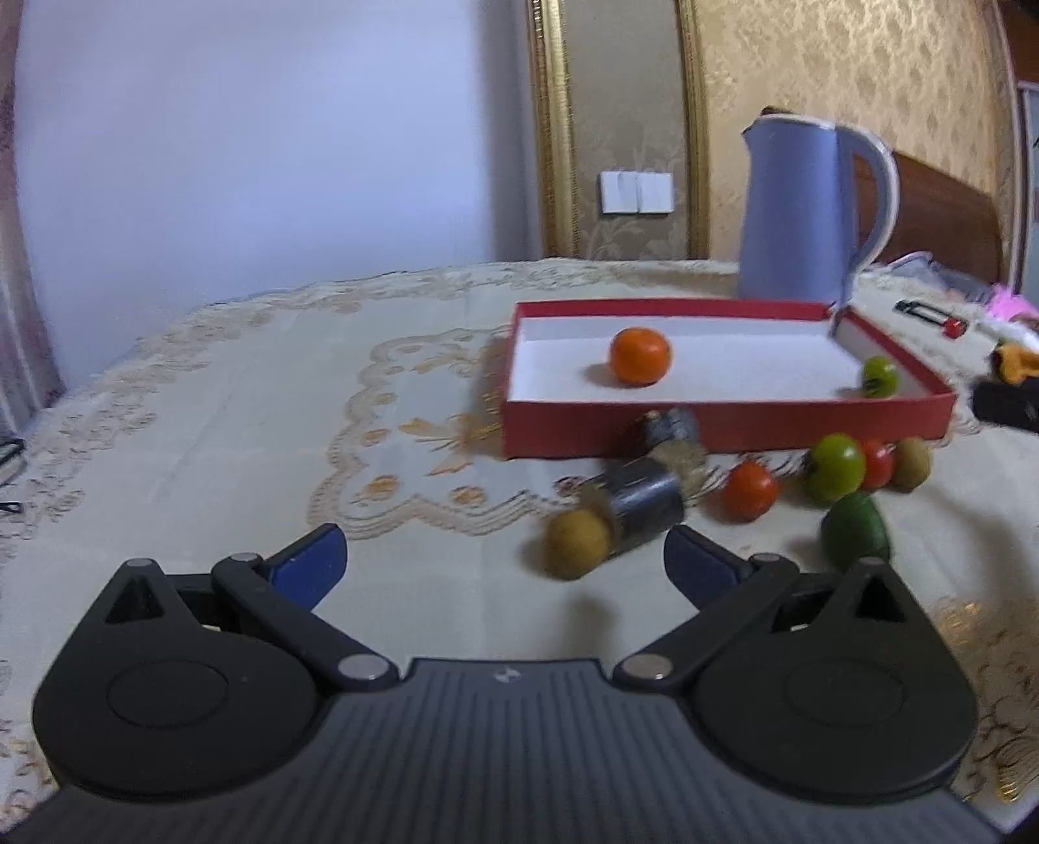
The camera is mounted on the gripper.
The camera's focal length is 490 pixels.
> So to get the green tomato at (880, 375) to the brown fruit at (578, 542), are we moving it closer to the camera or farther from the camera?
Closer.
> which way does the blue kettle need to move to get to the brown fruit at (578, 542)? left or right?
Left.
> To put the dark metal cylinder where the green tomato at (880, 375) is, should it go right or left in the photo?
Right.
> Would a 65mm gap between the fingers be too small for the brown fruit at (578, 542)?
No.
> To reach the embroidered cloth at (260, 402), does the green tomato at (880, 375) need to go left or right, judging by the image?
Left.
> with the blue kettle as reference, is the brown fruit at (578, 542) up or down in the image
Down.
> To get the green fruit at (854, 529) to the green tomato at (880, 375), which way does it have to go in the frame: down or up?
Up.
